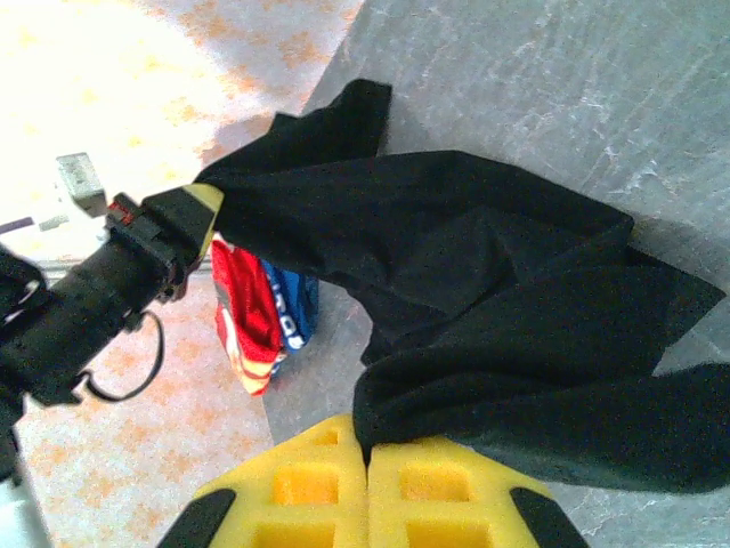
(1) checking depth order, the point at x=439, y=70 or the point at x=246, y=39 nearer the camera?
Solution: The point at x=439, y=70.
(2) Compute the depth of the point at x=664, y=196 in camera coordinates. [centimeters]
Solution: 29.6 centimeters.
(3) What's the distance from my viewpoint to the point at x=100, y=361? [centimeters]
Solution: 82.6 centimeters.
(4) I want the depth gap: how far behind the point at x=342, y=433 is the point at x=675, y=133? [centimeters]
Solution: 20.6 centimeters.
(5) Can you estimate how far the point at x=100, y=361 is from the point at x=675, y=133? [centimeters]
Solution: 92.2 centimeters.
